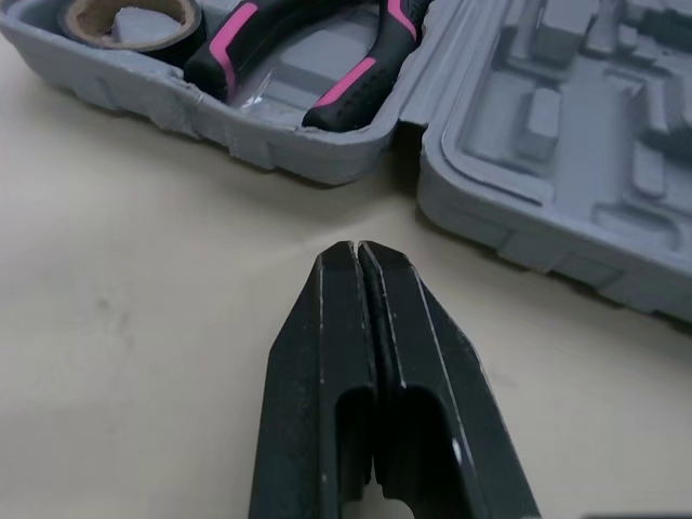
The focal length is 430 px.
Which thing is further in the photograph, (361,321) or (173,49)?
(173,49)

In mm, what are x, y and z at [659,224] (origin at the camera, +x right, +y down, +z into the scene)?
(80, -9, 106)

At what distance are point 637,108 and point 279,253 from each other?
121mm

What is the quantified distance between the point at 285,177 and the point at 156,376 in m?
0.061

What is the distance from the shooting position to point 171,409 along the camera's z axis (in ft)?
0.283

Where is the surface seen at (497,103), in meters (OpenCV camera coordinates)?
(0.046, -0.047, 0.126)

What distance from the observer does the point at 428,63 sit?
125 mm

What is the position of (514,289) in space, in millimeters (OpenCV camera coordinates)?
(44, 8, 109)

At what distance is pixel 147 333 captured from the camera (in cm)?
9.5

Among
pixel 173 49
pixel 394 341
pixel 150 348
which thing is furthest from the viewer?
pixel 173 49

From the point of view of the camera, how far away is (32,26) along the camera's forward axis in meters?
0.117

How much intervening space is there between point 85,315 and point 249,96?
0.239 feet

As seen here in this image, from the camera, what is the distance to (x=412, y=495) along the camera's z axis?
61 mm

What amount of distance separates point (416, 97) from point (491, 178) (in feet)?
0.111

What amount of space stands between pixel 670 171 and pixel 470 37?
0.236 feet

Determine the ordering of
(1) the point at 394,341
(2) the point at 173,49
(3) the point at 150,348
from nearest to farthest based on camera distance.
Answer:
(1) the point at 394,341
(3) the point at 150,348
(2) the point at 173,49

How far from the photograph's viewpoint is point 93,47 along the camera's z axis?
0.118 metres

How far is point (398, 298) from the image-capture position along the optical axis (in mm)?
68

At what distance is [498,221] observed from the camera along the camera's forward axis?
10.0cm

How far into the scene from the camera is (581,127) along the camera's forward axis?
0.417 ft

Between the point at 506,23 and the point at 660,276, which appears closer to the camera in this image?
the point at 660,276
